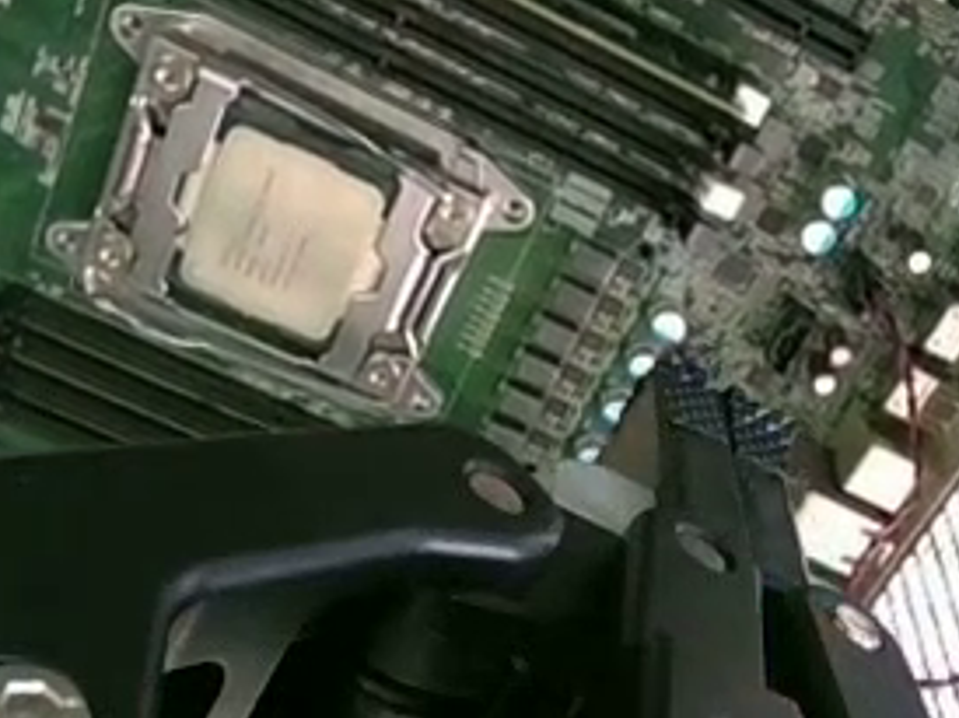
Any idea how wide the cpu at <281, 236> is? 1.7 in
